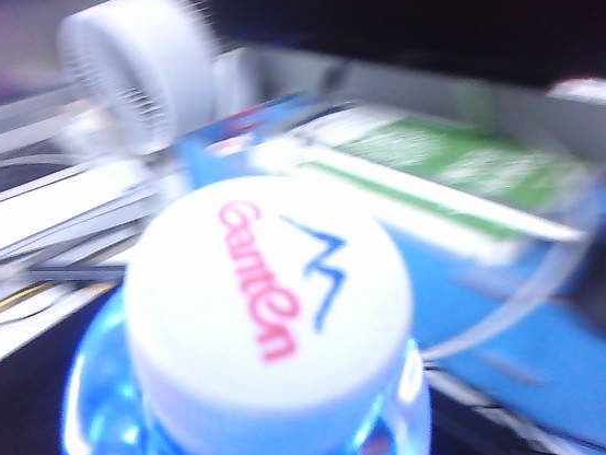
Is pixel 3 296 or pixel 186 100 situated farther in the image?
pixel 186 100

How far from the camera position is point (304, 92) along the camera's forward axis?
0.656 metres

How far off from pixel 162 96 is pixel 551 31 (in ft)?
1.430

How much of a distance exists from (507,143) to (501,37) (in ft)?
0.454

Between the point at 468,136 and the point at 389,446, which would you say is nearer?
the point at 389,446

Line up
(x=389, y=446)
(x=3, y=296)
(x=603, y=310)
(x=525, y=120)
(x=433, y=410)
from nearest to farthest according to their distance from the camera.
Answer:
(x=389, y=446), (x=603, y=310), (x=433, y=410), (x=525, y=120), (x=3, y=296)

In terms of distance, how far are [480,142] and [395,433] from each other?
45.2 centimetres

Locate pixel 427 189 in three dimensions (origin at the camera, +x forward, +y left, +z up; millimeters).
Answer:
(411, -103, 31)

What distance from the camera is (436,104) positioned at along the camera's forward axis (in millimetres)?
519

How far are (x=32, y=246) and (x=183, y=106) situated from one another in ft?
0.813

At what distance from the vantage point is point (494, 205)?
38.6 cm

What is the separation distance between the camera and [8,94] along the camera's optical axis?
71.8 cm

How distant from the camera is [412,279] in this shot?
0.392 meters

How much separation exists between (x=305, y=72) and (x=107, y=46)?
0.253 m

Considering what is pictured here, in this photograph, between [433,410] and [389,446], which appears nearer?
[389,446]

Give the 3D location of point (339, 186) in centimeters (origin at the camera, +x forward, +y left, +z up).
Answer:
(43.2, -3.2, 3.6)

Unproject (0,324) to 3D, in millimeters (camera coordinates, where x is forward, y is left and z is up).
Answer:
(495, 297, -95)

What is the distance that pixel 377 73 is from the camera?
55.2 cm

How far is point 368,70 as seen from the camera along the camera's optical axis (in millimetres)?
560

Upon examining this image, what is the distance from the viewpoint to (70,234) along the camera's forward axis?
0.634 metres

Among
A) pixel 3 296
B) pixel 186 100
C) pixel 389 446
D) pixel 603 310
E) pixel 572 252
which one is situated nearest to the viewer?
pixel 389 446

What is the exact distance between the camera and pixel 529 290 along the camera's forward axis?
0.318 meters

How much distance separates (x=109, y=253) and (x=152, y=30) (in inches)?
11.70
